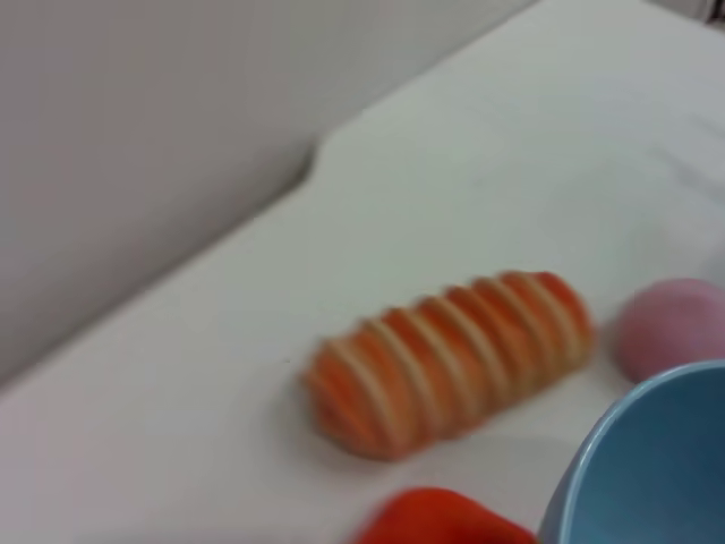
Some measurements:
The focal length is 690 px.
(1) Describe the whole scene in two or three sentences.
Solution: An orange-red, loaf-like item with pale stripes lies on a white surface, with a greyish wall-like surface behind it. Near it are a rounded pink object, a bright red object and the rim of a light blue bowl or cup. Much of the view is blurry.
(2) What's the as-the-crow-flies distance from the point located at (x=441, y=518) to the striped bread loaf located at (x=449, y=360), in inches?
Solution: approximately 3.2 inches
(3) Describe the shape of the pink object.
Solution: Rounded
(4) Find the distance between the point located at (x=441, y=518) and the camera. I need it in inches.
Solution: approximately 9.2 inches
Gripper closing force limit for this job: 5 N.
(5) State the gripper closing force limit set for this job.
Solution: The gripper closing force limit is 5 N.
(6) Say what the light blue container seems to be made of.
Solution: Probably plastic
